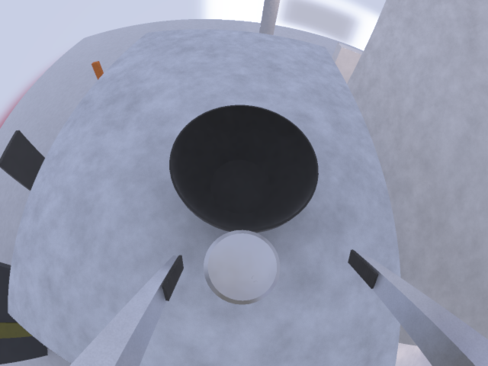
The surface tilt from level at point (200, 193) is 49 degrees.
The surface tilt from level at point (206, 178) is 44 degrees.
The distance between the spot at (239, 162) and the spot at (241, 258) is 21 centimetres.
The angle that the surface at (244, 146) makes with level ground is 49 degrees.
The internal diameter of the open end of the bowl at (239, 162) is 19 centimetres.
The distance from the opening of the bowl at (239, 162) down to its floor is 8 centimetres.
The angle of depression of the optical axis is 62 degrees.
